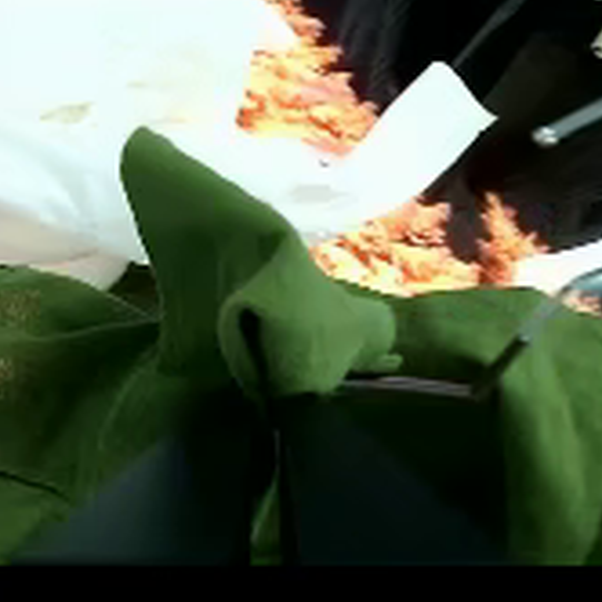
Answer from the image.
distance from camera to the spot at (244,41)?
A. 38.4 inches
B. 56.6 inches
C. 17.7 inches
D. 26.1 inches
D
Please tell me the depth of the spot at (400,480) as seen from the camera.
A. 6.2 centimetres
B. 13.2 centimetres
B
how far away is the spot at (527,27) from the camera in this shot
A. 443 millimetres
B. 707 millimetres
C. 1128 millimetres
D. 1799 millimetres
C
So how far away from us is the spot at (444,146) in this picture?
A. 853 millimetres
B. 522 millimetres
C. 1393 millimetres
A
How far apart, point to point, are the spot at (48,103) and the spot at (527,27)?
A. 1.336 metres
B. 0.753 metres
B
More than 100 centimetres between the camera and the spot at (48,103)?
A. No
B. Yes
A
